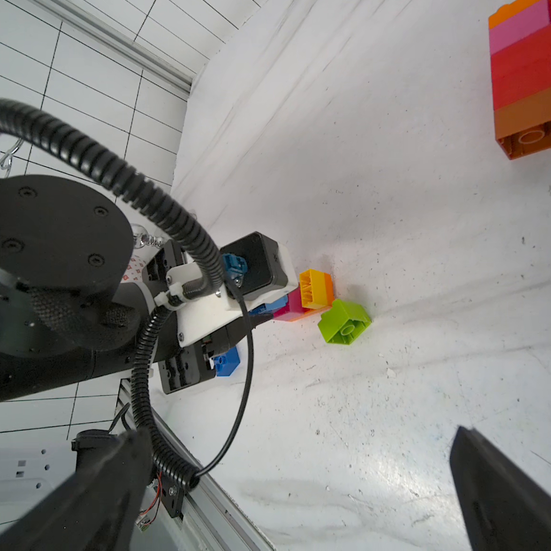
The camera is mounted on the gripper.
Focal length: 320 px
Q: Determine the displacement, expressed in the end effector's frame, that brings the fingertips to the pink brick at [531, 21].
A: 14.0 cm right, then 12.6 cm up, then 17.5 cm forward
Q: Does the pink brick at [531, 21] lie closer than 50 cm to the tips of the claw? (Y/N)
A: Y
